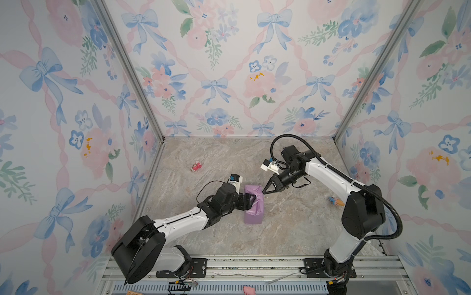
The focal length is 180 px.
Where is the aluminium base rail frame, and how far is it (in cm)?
(175, 269), 61.7 cm
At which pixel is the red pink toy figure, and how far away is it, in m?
(196, 165), 1.062 m
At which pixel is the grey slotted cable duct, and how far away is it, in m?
(157, 287), 0.714 m
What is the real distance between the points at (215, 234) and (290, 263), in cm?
34.4
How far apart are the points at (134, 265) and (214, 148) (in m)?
0.836
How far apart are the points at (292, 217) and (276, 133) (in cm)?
59.2
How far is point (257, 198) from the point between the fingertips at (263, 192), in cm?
4.5
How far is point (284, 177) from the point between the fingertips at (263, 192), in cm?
11.9
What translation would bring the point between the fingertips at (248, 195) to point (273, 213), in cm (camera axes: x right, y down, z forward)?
12.7, 10.3, 6.3
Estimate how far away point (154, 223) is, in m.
0.470
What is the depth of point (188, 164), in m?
1.106
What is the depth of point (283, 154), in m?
0.771
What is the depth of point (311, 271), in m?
0.747
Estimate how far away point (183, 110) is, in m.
1.122
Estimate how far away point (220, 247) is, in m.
0.811
